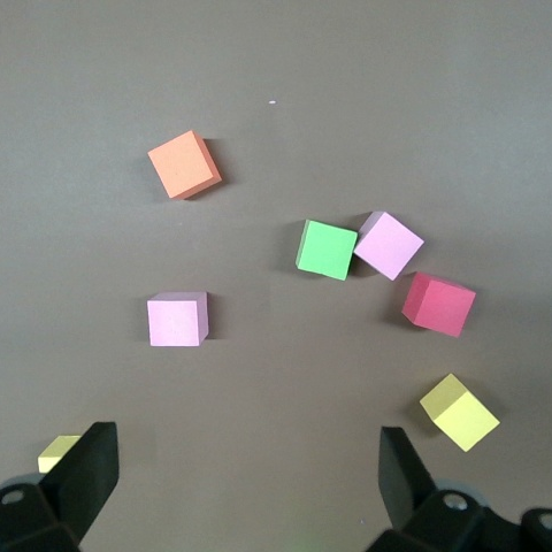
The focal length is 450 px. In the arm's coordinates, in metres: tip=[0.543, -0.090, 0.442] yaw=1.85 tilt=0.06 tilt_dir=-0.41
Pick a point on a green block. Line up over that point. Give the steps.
Green block: pixel (326, 246)
Going straight down, the gripper lands at: (282, 282)
Error right in the picture ≈ 0.055 m
Error up in the picture ≈ 0.052 m
Picture right, in the arm's axes = (cos(yaw), sin(yaw)) = (cos(1.85), sin(1.85)) = (-0.276, 0.961)
Picture up, in the arm's axes = (-sin(yaw), cos(yaw)) = (-0.961, -0.276)
Move = error right · picture right + error up · picture up = 0.055 · (-0.276, 0.961) + 0.052 · (-0.961, -0.276) = (-0.065, 0.039) m
Target = tip + move = (0.543, -0.090) + (-0.065, 0.039) = (0.478, -0.051) m
Length of the move = √((-0.065)² + 0.039²) = 0.076 m
Lined up before moving (within 0.02 m)? 0.076 ≥ 0.02, so no
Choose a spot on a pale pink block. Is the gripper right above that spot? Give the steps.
Pale pink block: pixel (386, 246)
Going straight down, the gripper lands at: (282, 282)
Error right in the picture ≈ 0.128 m
Error up in the picture ≈ 0.051 m
Picture right, in the arm's axes = (cos(yaw), sin(yaw)) = (cos(1.85), sin(1.85)) = (-0.276, 0.961)
Picture up, in the arm's axes = (-sin(yaw), cos(yaw)) = (-0.961, -0.276)
Move = error right · picture right + error up · picture up = 0.128 · (-0.276, 0.961) + 0.051 · (-0.961, -0.276) = (-0.084, 0.109) m
Target = tip + move = (0.543, -0.090) + (-0.084, 0.109) = (0.459, 0.019) m
Length of the move = √((-0.084)² + 0.109²) = 0.138 m
Lined up (within 0.02 m)? 0.138 ≥ 0.02, so no
